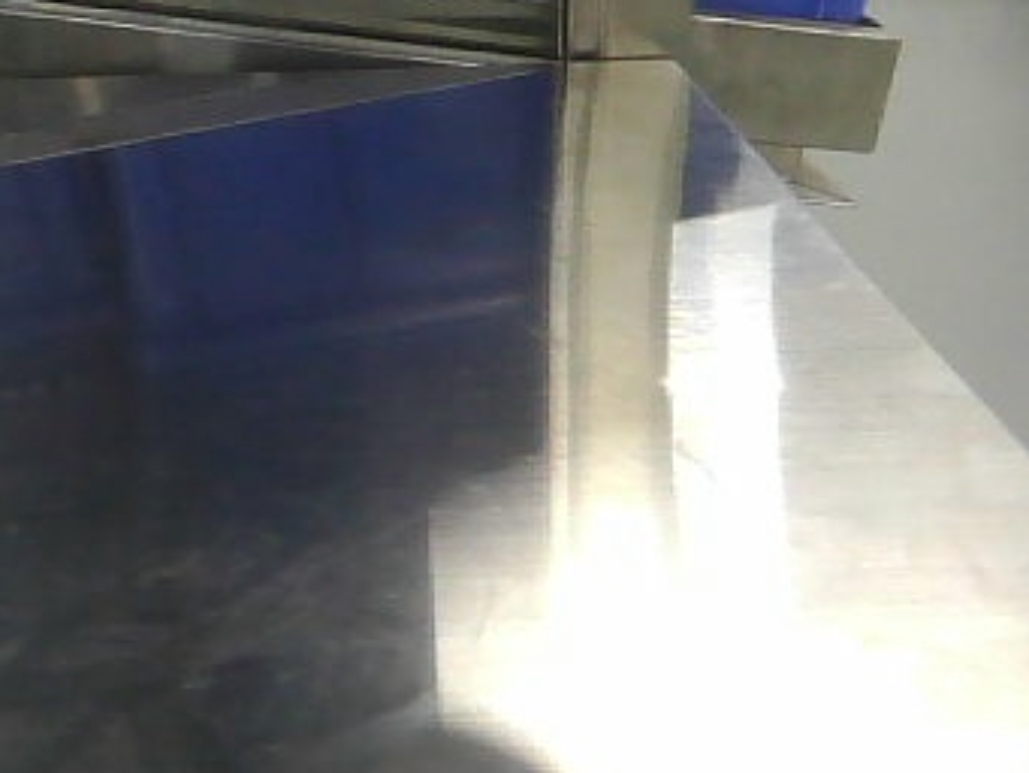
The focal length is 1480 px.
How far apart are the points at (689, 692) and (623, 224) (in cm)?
51.9
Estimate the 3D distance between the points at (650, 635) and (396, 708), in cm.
5.8
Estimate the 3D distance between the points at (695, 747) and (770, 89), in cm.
61.0
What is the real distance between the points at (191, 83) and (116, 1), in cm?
6.7
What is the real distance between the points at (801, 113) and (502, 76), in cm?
17.2
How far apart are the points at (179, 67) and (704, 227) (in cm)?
33.8
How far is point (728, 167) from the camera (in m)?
0.915
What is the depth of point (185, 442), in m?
0.399
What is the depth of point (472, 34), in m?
0.813
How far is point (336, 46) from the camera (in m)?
0.808
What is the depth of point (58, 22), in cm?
76.5
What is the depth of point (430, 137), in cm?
86.5
